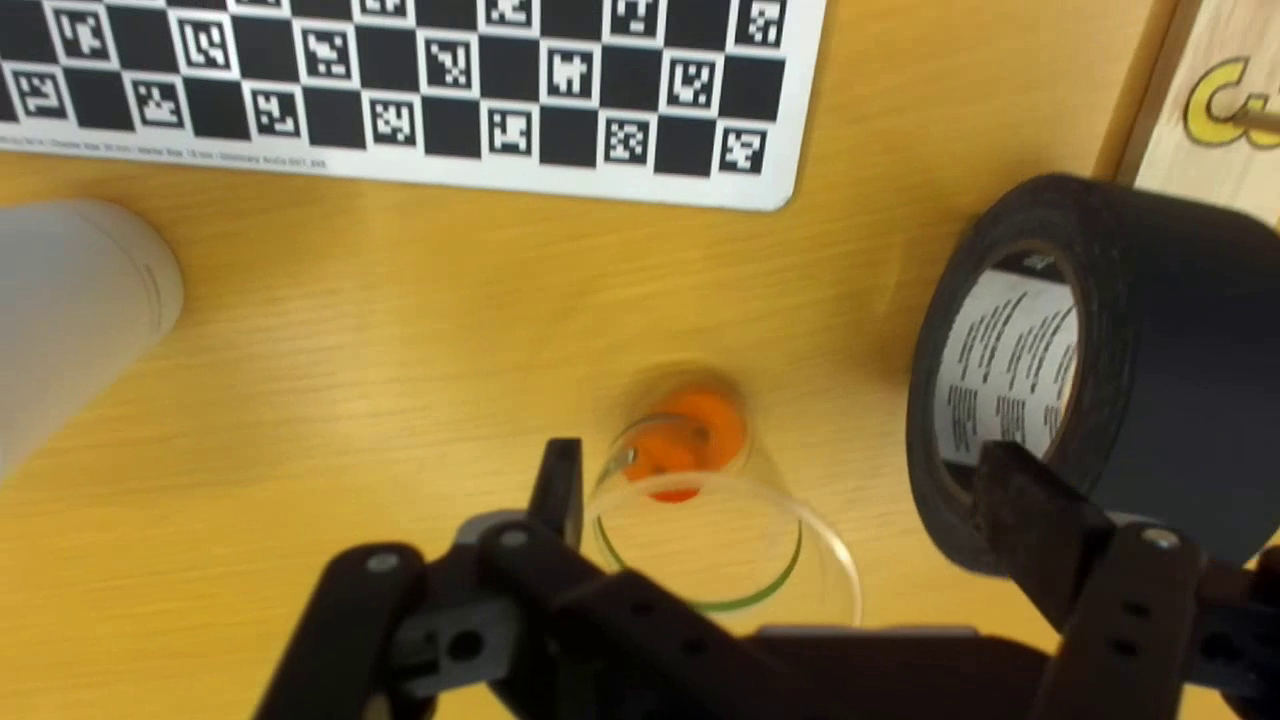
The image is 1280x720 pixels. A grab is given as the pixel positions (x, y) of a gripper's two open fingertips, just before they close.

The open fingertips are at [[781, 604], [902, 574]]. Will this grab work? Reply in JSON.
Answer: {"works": false, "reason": "off_balance"}

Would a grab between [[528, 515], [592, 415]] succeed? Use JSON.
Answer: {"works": false, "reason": "slips"}

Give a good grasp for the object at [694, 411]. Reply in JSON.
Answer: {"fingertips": [[743, 500], [792, 428]]}

